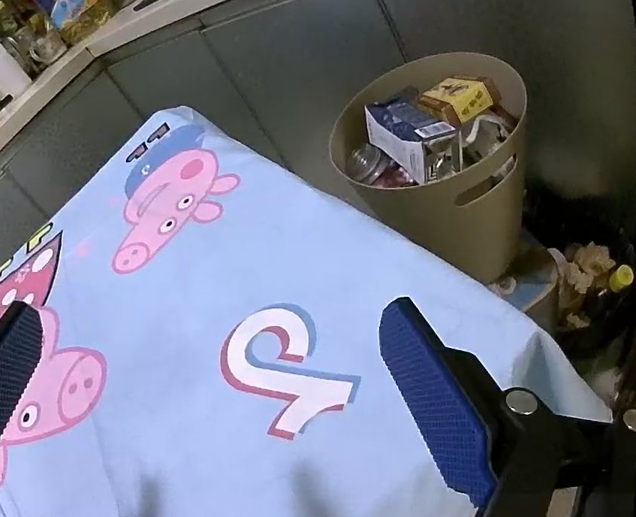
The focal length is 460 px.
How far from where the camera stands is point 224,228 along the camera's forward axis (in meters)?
0.423

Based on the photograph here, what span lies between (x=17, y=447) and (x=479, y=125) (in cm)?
52.3

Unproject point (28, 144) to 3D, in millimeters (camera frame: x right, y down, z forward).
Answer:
(-657, -250, 885)

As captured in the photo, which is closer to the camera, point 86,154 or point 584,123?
point 584,123

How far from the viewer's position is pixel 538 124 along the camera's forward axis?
0.642 m

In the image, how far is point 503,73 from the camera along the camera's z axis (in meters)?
0.426

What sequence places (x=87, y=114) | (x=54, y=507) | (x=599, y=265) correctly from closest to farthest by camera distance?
(x=54, y=507) < (x=599, y=265) < (x=87, y=114)

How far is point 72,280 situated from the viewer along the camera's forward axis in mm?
480

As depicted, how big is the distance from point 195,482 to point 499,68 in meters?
0.462

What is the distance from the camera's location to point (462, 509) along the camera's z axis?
0.703 ft

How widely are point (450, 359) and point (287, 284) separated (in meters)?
0.266

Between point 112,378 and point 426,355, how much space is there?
33.9 centimetres

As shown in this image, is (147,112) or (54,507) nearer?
(54,507)

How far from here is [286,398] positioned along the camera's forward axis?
11.74 inches

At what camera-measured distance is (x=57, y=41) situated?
1.086 m

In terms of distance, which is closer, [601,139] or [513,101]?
[513,101]

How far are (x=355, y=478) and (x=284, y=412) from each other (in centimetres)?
6.9

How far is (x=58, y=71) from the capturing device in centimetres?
90.0

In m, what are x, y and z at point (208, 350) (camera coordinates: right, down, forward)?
(-0.082, 0.073, 0.347)

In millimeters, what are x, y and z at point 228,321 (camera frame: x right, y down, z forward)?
(-68, 50, 357)

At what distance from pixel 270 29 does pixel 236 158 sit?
36.3cm

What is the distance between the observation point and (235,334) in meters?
0.346

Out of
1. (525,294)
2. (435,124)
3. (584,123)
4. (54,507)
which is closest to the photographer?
(54,507)
